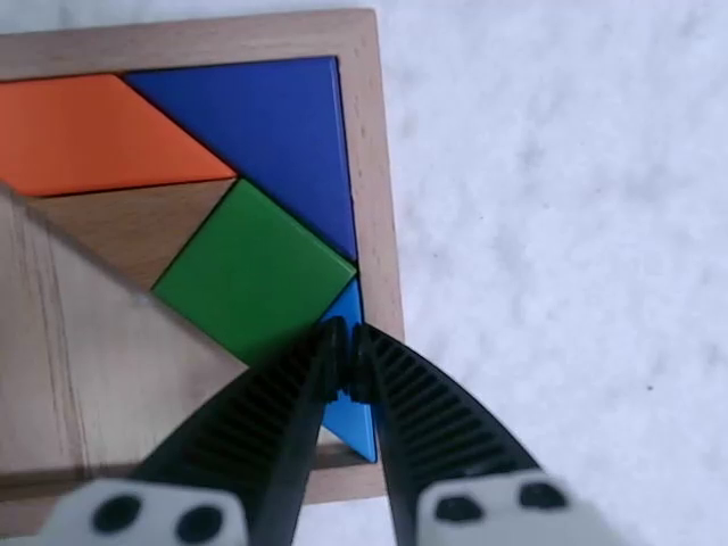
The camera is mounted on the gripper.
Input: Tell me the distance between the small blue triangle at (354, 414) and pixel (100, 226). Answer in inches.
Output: 3.1
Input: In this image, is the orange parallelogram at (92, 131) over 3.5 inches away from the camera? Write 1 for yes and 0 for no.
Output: 1
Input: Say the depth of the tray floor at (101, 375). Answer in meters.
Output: 0.136
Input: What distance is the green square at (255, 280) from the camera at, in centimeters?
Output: 12.9
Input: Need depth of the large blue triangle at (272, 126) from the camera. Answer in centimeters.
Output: 12.5
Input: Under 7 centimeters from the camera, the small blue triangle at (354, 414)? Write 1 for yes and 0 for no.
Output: 0
